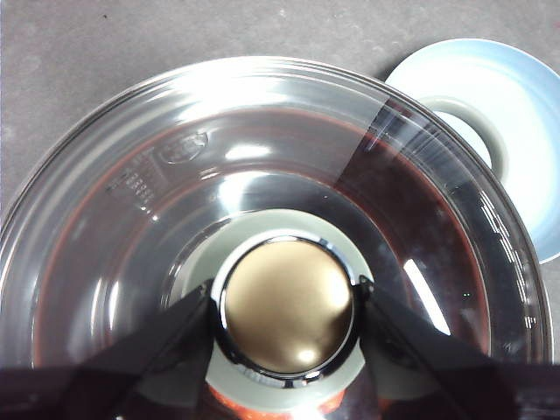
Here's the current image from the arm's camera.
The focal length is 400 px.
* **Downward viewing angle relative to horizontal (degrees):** 75
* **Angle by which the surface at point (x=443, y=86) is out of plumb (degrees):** 76
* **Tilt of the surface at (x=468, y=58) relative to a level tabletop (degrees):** 43
